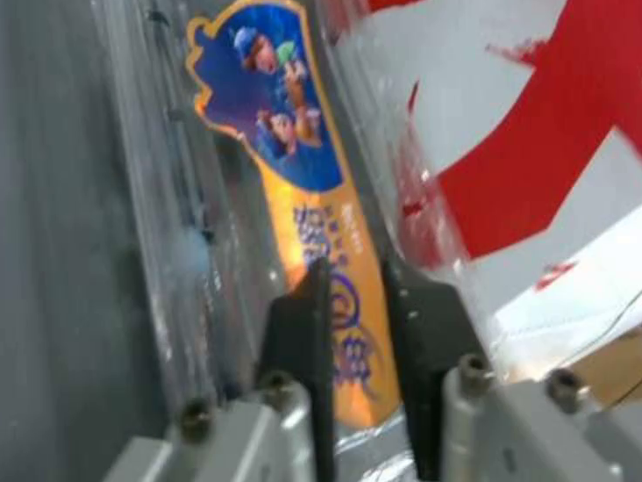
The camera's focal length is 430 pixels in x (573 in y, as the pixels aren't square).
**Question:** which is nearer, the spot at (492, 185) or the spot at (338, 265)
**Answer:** The spot at (338, 265) is closer.

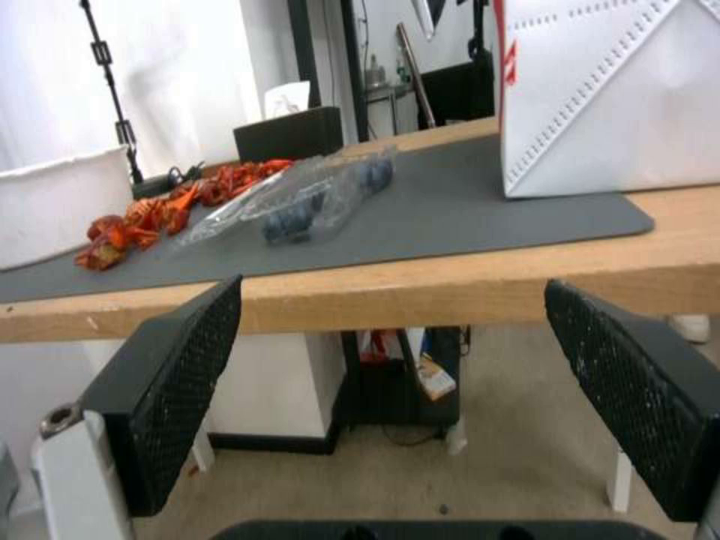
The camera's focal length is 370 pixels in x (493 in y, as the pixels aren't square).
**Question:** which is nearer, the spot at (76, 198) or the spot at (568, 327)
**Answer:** The spot at (568, 327) is closer.

